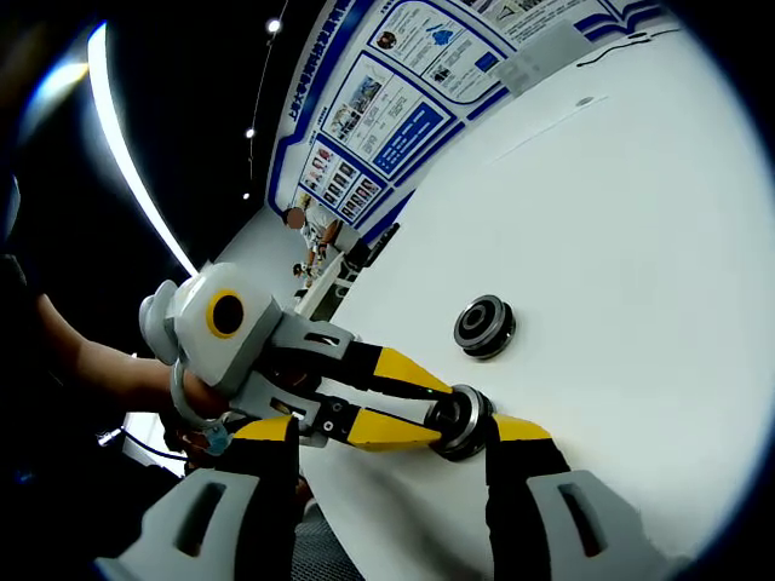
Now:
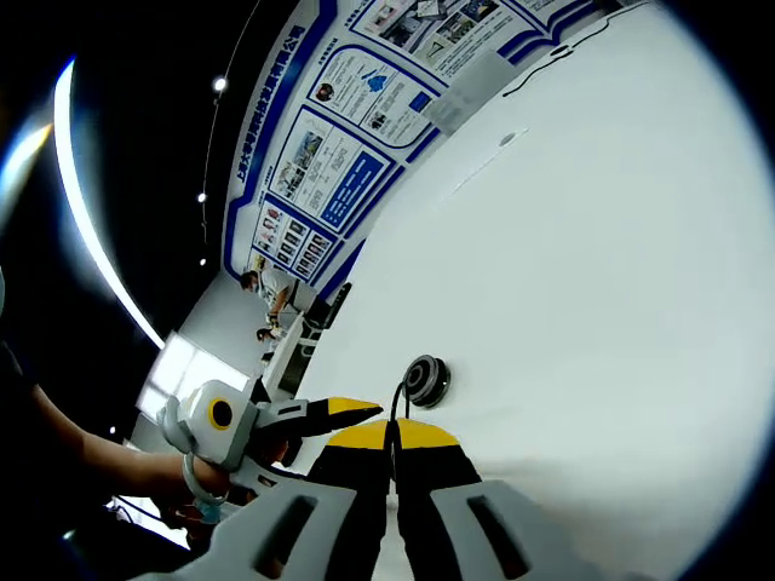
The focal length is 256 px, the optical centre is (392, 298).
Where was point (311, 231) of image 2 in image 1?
[361, 175]
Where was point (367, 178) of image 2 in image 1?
[425, 129]
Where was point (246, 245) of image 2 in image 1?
[292, 182]
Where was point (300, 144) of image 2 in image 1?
[358, 88]
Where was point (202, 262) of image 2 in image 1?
[245, 196]
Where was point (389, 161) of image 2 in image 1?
[449, 115]
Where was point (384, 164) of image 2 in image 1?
[444, 117]
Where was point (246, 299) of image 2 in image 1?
[287, 235]
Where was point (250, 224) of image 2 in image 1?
[298, 162]
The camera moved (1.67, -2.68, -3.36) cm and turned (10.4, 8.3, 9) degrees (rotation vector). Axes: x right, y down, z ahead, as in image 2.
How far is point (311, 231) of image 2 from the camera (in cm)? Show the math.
Match in image 1: (361, 175)
Lens distortion: too large to triangulate
Estimated depth ≈ 299.7 cm
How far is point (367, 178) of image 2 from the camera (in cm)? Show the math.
Match in image 1: (425, 129)
Lens distortion: too large to triangulate
Estimated depth ≈ 227.9 cm
